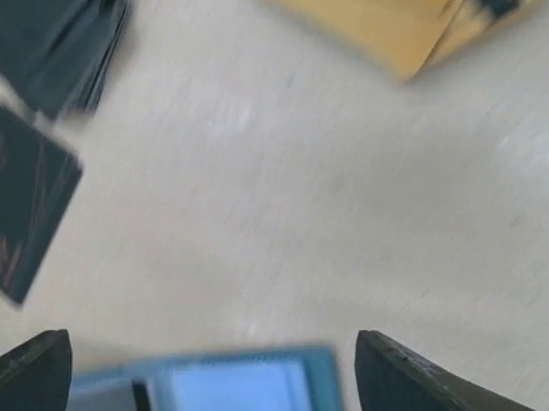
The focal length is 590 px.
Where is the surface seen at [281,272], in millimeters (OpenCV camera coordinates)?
(2, 29, 250)

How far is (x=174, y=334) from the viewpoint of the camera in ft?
0.873

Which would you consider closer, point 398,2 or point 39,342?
point 39,342

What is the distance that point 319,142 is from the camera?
0.242m

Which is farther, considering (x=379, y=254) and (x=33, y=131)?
(x=33, y=131)

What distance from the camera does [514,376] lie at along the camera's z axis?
0.745 feet

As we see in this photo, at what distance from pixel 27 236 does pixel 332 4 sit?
0.596 feet

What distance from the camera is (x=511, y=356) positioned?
0.744 ft

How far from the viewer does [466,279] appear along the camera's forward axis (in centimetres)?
23.0

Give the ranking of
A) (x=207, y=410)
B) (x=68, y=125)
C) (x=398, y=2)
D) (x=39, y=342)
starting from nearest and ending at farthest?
(x=39, y=342) → (x=398, y=2) → (x=207, y=410) → (x=68, y=125)

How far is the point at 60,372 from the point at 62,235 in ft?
0.528

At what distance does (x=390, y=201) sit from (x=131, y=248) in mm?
119

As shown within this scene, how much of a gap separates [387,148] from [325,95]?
3.3 cm

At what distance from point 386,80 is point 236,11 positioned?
68mm

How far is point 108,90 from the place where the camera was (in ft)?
0.877

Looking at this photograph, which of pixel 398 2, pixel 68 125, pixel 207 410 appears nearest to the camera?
pixel 398 2

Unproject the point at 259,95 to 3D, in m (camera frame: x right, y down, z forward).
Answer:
(-0.007, -0.046, 0.248)

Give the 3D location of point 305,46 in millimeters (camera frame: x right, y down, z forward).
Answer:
(12, -63, 241)

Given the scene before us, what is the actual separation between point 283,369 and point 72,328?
112mm

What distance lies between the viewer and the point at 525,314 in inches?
8.85

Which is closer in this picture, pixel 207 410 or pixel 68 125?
pixel 207 410

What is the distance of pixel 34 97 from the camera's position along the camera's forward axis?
260mm

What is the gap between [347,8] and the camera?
0.216m
